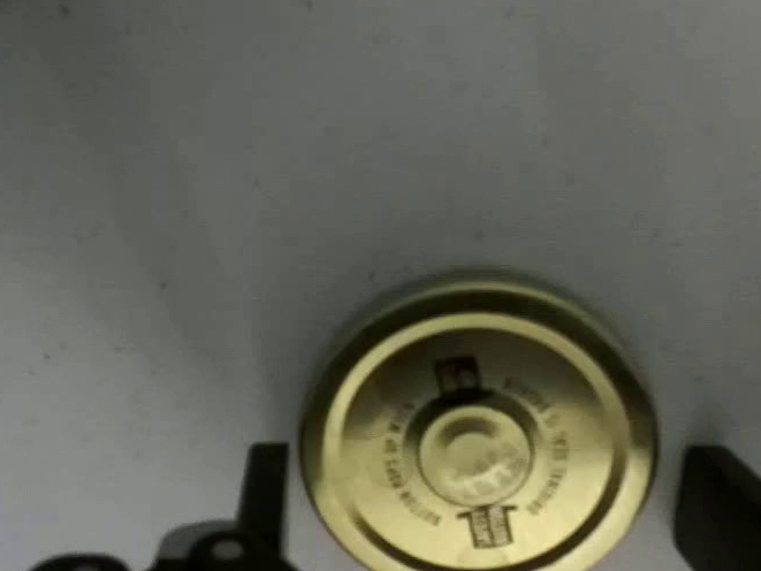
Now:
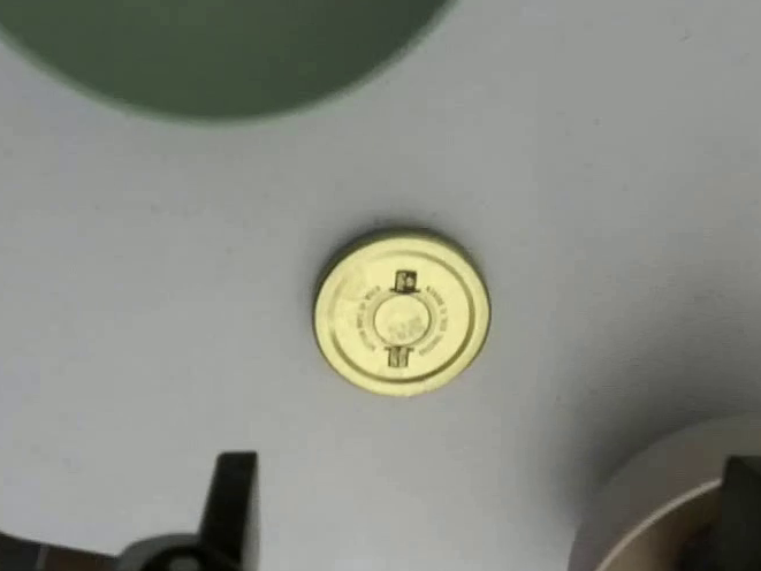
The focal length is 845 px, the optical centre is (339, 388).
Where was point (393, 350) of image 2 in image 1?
[475, 516]
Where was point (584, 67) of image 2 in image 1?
out of view
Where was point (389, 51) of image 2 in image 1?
out of view
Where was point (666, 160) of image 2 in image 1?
out of view
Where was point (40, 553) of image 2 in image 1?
out of view
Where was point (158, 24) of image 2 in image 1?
out of view
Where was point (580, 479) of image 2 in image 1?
out of view
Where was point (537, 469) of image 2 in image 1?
out of view
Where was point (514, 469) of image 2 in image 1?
out of view
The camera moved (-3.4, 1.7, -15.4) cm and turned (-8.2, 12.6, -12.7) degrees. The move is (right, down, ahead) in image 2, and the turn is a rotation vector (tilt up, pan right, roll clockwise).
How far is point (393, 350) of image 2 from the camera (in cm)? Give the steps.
In image 1: (475, 516)
Lens distortion: small
Without the rotation = (475, 516) rotated by (8.2, -12.6, 12.7) degrees = (271, 400)
Parallax in x = 271 - 393 = -122 px
Pixels from centre = 271 - 339 = -68 px
Depth = (focal length * move right - pixels from centre * move ahead) / parallax = (845 * (-3.4) - (-68) * (-15.4)) / (-122) = (-2873 - 1047.2) / (-122) = -3920.2 / (-122) = 32.1 cm
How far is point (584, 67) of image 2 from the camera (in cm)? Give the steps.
In image 1: out of view, so can't triangulate
Estimated depth: about 27.8 cm
